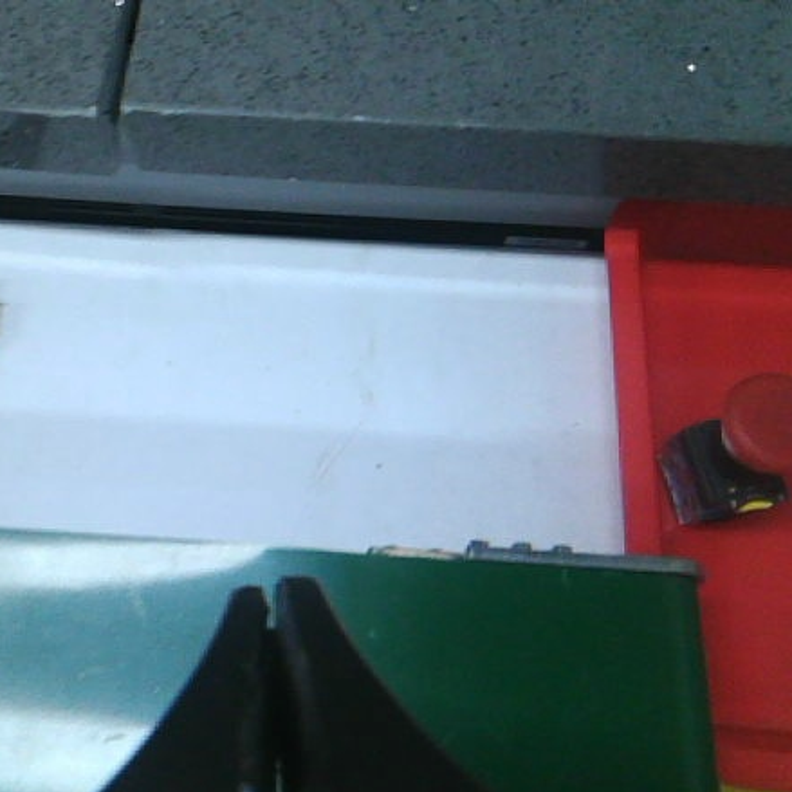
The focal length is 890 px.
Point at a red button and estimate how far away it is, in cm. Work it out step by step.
Position in the image: (780, 423)
Edges: (780, 374), (780, 473)
Span in pixels = 473 - 374 = 99 px
Physical span ≈ 3.5 cm
Depth = focal length · physical span / span in pixels = 890 · 3.5 / 99 = 31.5 cm
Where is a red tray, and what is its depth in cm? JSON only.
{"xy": [727, 293], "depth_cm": 41.0}
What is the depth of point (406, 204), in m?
0.415
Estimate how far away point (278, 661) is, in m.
0.093
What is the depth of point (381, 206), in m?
0.420
